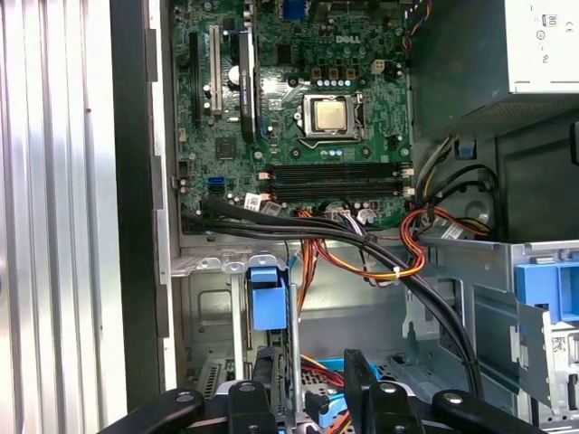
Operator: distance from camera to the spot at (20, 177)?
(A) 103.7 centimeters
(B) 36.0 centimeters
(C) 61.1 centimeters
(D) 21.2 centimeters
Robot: B
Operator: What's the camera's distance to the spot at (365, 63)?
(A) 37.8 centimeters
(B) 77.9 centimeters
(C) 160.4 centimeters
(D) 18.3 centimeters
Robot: A
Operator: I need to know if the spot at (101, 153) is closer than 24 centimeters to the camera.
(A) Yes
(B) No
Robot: B
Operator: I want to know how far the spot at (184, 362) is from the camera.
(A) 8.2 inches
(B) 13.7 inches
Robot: B
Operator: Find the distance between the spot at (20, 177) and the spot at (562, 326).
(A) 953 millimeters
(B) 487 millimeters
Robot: B
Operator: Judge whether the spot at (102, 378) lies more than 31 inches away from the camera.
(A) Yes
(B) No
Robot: B
